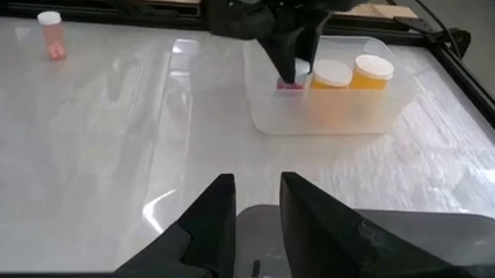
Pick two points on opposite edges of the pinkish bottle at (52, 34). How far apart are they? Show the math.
Real size ≈ 6.2 cm
Edges: (47, 12), (59, 59)
Size in pixels = √((59 - 47)² + (59 - 12)²) = 49 px
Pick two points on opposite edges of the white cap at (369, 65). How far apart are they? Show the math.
Real size ≈ 4.3 cm
Edges: (355, 60), (392, 73)
Size in pixels = √((392 - 355)² + (73 - 60)²) = 39 px
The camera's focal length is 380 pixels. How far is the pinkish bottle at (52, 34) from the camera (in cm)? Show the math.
Distance = focal length × real size / size in pixels = 380 × 6.2 / 49 = 48.1 cm
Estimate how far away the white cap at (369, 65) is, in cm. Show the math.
Distance = focal length × real size / size in pixels = 380 × 4.3 / 39 = 41.9 cm
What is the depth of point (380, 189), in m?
0.373
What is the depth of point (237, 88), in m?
0.492
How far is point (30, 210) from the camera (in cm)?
32.8
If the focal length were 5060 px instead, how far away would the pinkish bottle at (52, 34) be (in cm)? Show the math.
Distance = focal length × real size / size in pixels = 5060 × 6.2 / 49 = 640.2 cm
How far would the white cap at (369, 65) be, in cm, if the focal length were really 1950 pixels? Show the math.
Distance = focal length × real size / size in pixels = 1950 × 4.3 / 39 = 215.0 cm
